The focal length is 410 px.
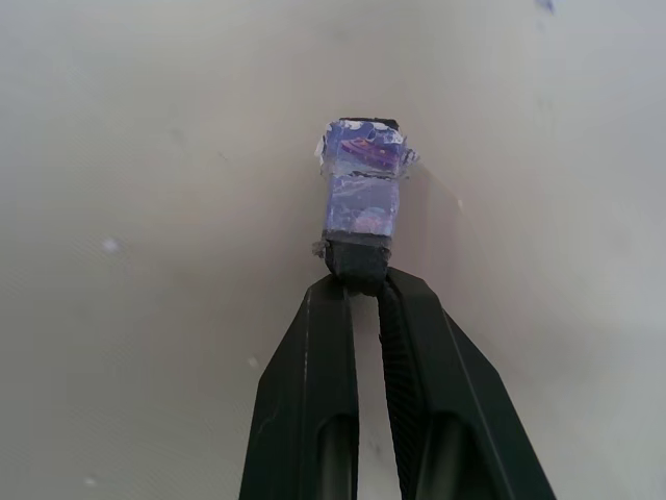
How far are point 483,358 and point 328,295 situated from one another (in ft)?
0.105

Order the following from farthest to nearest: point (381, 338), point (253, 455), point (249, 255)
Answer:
point (249, 255), point (381, 338), point (253, 455)

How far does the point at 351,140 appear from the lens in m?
0.093

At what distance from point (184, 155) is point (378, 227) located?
2.68 inches

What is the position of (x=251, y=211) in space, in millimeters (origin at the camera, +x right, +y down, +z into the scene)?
(-22, -11, 122)

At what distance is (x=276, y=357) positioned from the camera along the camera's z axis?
0.068m

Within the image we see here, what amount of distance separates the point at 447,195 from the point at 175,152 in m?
0.085

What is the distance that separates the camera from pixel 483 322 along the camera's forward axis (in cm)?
12.1

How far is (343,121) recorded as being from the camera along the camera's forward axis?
0.312 feet

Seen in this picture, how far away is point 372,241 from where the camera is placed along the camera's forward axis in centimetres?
9.1

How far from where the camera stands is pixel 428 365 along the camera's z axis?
6.4 centimetres

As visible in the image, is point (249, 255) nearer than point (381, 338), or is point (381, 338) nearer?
point (381, 338)

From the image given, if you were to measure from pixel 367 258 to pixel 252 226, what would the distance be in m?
0.044

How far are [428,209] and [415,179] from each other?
10 millimetres

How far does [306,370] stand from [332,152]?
5.1cm

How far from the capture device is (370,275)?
3.61 inches

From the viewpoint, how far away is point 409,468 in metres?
0.066

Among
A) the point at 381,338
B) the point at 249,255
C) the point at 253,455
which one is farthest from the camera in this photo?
the point at 249,255

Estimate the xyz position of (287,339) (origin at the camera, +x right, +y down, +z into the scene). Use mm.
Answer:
(-7, 15, 71)

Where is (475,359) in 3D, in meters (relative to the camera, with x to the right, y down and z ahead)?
(0.024, 0.018, 0.067)

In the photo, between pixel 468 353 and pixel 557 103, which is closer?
pixel 468 353

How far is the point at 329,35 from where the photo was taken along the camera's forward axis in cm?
13.5
